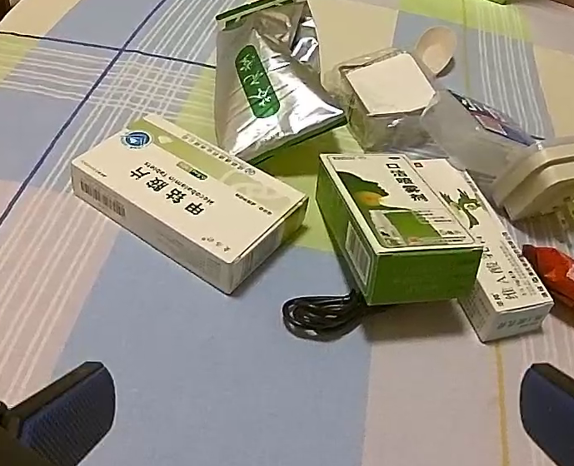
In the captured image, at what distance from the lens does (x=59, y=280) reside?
31.6 cm

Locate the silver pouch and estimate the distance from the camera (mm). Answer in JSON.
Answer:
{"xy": [268, 87], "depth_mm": 407}

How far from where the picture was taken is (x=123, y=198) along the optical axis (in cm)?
33.2

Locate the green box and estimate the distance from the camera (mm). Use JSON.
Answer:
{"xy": [396, 229], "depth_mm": 300}

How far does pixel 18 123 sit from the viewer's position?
40.3 centimetres

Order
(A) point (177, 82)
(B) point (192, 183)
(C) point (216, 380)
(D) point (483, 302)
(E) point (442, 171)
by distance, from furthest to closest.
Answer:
(A) point (177, 82)
(E) point (442, 171)
(B) point (192, 183)
(D) point (483, 302)
(C) point (216, 380)

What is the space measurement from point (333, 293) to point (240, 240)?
0.059 m

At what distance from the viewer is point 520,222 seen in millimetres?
398

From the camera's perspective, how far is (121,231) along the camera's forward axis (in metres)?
0.346

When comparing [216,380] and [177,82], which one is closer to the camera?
[216,380]

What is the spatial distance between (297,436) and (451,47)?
0.381 metres

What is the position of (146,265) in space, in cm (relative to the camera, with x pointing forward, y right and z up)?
(33.2, -7.6, -1.8)

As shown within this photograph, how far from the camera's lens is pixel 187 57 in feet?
1.595

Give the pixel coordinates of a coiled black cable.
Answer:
[323,314]

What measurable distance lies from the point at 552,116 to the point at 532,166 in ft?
0.570

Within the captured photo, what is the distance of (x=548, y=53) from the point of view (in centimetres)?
58.7

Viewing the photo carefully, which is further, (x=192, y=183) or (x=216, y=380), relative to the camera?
(x=192, y=183)

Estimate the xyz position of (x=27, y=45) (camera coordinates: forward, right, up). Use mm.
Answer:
(474, -218, 155)

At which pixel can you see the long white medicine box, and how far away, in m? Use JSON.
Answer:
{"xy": [188, 199], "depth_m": 0.336}

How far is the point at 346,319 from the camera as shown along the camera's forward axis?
1.046 ft

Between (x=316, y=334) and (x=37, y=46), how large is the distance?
13.50 inches
